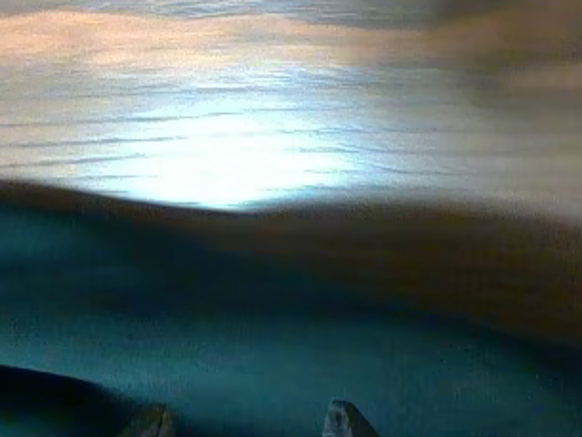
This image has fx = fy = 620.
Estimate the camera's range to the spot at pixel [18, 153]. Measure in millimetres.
The depth is 167 mm.
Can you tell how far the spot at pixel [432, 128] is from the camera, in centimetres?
I'd say 14.4 cm.
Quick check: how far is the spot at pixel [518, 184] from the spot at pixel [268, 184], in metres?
Around 0.059 m, point to point.
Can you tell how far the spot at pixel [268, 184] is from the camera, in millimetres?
Approximately 157 mm.
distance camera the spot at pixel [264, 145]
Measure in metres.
Estimated at 0.153 m.
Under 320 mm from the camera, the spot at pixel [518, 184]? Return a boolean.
True
